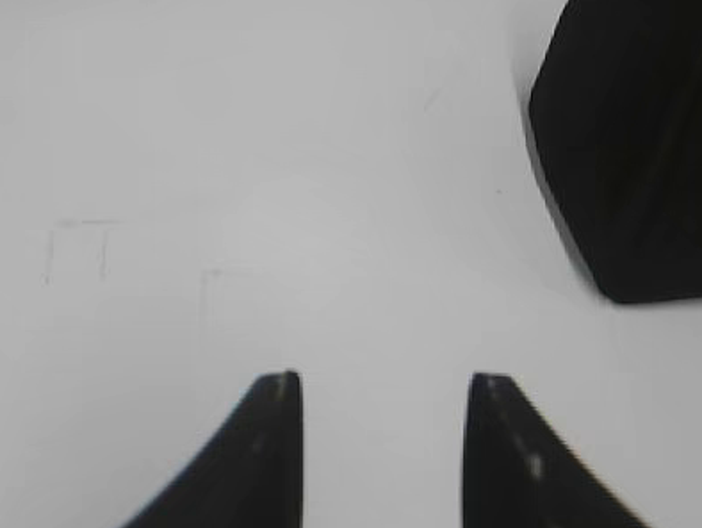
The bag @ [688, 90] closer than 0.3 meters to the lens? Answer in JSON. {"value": false}
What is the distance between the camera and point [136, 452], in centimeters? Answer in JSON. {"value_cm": 39.8}
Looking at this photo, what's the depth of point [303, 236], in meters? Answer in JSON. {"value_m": 0.477}
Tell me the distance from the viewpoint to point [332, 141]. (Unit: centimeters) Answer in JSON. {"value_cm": 52.5}
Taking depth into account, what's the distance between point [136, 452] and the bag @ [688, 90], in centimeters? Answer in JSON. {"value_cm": 29.2}
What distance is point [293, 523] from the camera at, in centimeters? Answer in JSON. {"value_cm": 11.3}
